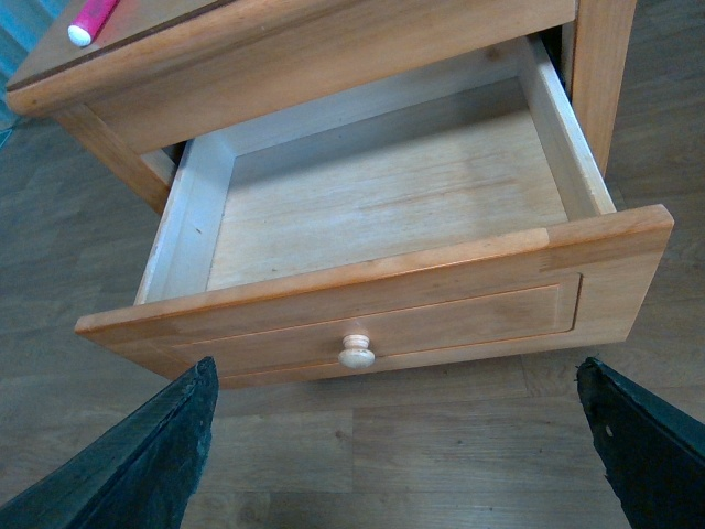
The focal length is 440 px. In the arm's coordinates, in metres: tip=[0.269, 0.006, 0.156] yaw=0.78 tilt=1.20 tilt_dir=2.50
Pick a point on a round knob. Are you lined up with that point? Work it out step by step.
Round knob: at (356, 351)
Going straight down, the gripper lands: below the image
Error right in the image ≈ -0.067 m
Error up in the image ≈ 0.092 m
Image right, in the arm's axes = (cos(yaw), sin(yaw)) = (cos(0.78), sin(0.78)) = (0.711, 0.703)
Image up, in the arm's axes = (-sin(yaw), cos(yaw)) = (-0.703, 0.711)
Move = error right × image right + error up × image up = -0.067 × (0.711, 0.703) + 0.092 × (-0.703, 0.711) = (-0.112, 0.018) m
New position = tip + move = (0.269, 0.006) + (-0.112, 0.018) = (0.157, 0.024) m
Distance to move = √((-0.112)² + 0.018²) = 0.113 m
Lined up (within 0.02 m)? 0.113 ≥ 0.02, so no
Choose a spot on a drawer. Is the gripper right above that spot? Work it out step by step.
Drawer: at (362, 198)
Going straight down, the gripper lands: below the image
Error right in the image ≈ -0.074 m
Error up in the image ≈ 0.275 m
Image right, in the arm's axes = (cos(yaw), sin(yaw)) = (cos(0.78), sin(0.78)) = (0.711, 0.703)
Image up, in the arm's axes = (-sin(yaw), cos(yaw)) = (-0.703, 0.711)
Move = error right × image right + error up × image up = -0.074 × (0.711, 0.703) + 0.275 × (-0.703, 0.711) = (-0.246, 0.144) m
New position = tip + move = (0.269, 0.006) + (-0.246, 0.144) = (0.023, 0.150) m
Distance to move = √((-0.246)² + 0.144²) = 0.285 m
Lined up (within 0.02 m)? 0.285 ≥ 0.02, so no
